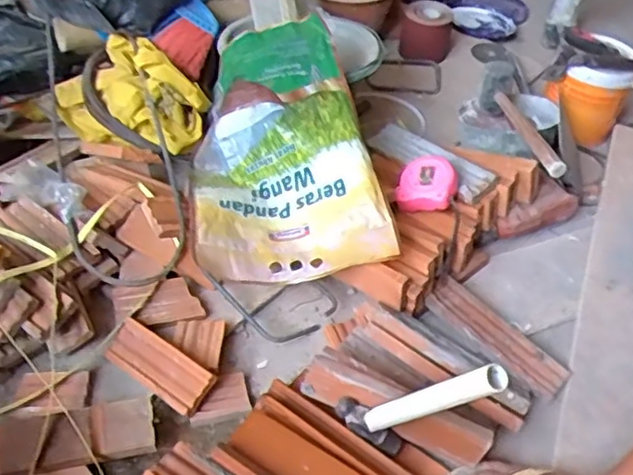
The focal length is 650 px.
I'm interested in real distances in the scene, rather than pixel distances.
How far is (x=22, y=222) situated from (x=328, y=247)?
1.402ft

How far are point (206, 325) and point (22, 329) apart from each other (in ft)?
0.746

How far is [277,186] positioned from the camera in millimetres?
969

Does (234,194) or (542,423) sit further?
(234,194)

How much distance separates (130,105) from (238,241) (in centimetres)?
31.7

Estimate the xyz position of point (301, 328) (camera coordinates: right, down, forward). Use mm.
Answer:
(-21, 133, 948)

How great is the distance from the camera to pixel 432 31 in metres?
1.582

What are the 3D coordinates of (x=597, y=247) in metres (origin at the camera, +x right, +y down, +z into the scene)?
(0.456, 0.015, 1.054)

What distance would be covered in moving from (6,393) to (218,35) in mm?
656

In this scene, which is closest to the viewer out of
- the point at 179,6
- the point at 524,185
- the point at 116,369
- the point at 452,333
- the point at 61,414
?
the point at 61,414

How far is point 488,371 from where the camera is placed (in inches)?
23.23

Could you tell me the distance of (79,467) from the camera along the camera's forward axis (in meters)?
0.727

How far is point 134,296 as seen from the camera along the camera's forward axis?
89.1cm

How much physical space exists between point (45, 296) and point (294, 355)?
13.04 inches

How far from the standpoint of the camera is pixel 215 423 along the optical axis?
813mm

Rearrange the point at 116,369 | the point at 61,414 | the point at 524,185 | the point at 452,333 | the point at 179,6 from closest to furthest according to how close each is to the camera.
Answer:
1. the point at 61,414
2. the point at 116,369
3. the point at 452,333
4. the point at 524,185
5. the point at 179,6

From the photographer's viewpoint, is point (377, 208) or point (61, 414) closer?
point (61, 414)

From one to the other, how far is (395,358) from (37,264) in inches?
18.75

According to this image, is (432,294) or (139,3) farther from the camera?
(139,3)

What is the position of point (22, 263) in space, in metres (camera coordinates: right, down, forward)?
(-0.375, 0.033, 0.830)

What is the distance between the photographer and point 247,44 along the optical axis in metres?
1.024

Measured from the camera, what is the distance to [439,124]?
127.4cm

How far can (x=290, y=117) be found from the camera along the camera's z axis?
3.172 ft
